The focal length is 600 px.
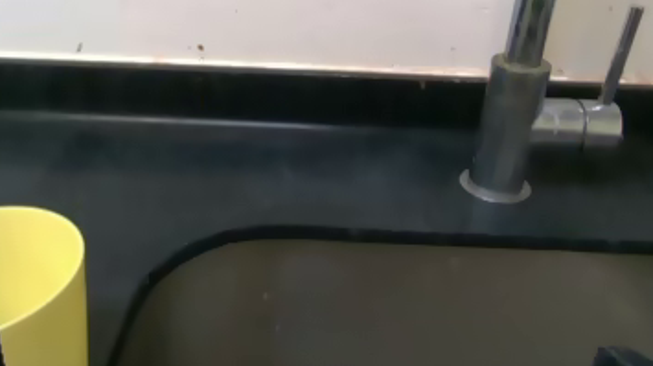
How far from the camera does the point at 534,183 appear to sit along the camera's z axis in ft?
1.430

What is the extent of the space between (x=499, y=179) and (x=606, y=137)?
7.1 cm

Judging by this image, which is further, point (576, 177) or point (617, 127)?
point (576, 177)

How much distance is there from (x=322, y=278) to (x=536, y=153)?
19.7 cm

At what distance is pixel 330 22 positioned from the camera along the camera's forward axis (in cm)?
46.4

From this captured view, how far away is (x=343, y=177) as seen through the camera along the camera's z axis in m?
0.428

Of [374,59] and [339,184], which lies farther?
[374,59]

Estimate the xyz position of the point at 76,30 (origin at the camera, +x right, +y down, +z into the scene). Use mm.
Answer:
(-199, -121, 462)

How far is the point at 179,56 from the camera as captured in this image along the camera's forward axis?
1.557 ft

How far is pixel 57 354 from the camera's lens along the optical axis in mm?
220

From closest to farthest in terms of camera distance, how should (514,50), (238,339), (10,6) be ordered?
(238,339) → (514,50) → (10,6)

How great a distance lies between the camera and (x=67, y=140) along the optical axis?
1.486 feet

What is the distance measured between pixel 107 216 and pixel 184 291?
77mm

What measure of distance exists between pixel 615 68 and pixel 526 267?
147mm

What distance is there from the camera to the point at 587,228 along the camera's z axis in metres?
0.395

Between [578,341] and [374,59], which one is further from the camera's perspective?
[374,59]

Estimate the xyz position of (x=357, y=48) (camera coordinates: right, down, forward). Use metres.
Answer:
(0.024, -0.107, 0.475)

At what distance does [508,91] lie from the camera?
0.376m

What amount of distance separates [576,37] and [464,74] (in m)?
0.091

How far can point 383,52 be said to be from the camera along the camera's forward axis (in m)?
0.478

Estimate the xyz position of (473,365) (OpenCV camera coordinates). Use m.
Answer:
(0.080, 0.099, 0.338)

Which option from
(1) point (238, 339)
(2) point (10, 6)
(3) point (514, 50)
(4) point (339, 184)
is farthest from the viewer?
(2) point (10, 6)

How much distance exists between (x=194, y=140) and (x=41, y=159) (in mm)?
112
